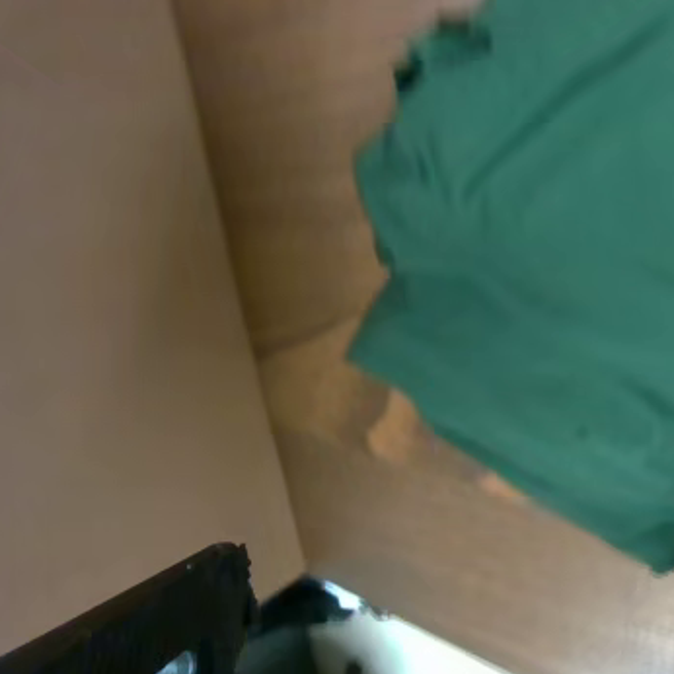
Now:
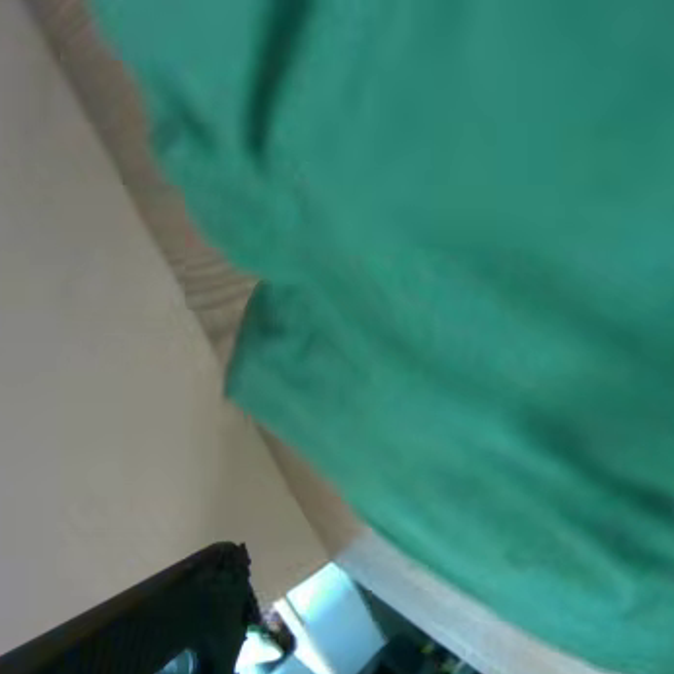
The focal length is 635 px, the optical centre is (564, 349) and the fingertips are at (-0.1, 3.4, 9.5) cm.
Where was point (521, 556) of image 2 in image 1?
[586, 428]
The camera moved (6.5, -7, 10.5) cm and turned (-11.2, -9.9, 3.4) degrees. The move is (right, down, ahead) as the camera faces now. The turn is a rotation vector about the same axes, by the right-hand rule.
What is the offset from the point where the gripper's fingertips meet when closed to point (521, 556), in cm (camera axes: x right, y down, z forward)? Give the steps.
Same point in image 1: (586, 428)
Lens distortion: small
With the camera's turn undone = (586, 428) rotated by (11.2, 9.9, -3.4) degrees = (699, 299)
Shift in y = 299 - 556 = -257 px
Pixels from centre = 299 - 349 = -50 px
Depth = (focal length * move down - pixels from centre * move ahead) / shift = (635 * (-7) - (-50) * 10.5) / (-257) = (-4445 - (-525)) / (-257) = -3920 / (-257) = 15.3 cm
Right of the camera = (x - centre x) * depth / focal length = (521 - 564) * 15.3 / 635 = -1.0 cm
Down from the camera = (y - centre y) * depth / focal length = (556 - 349) * 15.3 / 635 = 5.0 cm
From the fingertips = (right, down, depth) - fingertips = (-1.0, 5.0, 15.3) - (-0.1, 3.4, 9.5) = (-0.9, 1.6, 5.8) cm
Between the fingers? no
